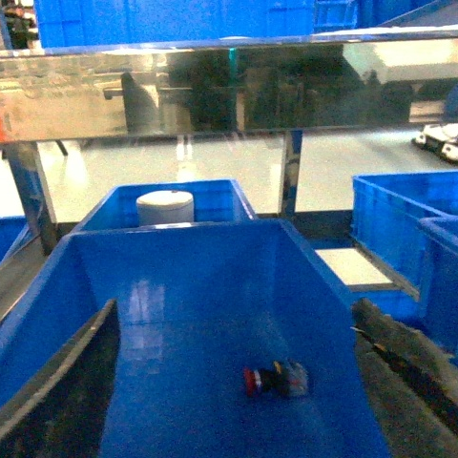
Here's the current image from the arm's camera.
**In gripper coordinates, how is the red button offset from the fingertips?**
3.7 in right / 13.6 in down / 10.4 in forward

